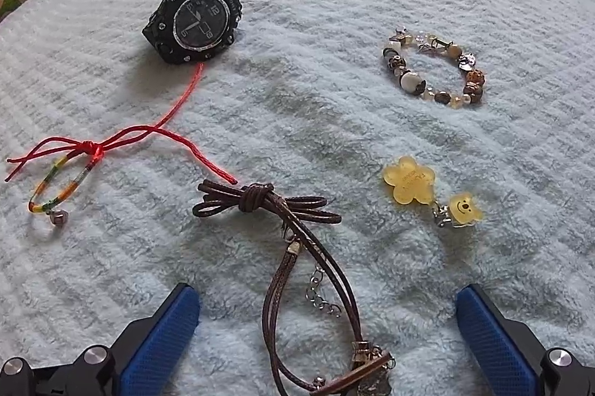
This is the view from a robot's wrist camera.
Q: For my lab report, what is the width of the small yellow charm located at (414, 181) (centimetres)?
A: 2.0 cm
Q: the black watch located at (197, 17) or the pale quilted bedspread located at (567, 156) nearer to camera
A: the pale quilted bedspread
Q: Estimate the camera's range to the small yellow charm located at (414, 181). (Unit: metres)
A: 0.123 m
